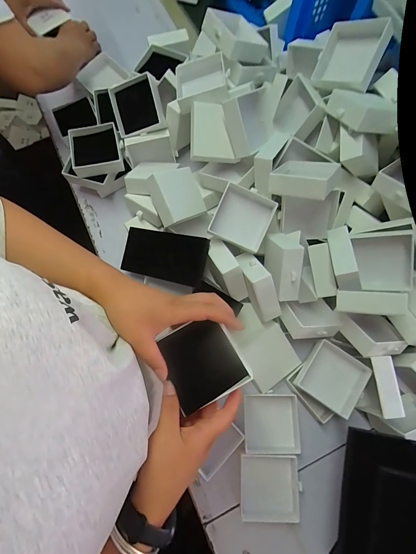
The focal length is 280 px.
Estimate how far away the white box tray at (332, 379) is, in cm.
45.5
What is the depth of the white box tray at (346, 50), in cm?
45.8
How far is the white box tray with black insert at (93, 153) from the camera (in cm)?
53.5
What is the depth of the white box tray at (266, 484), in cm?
44.3
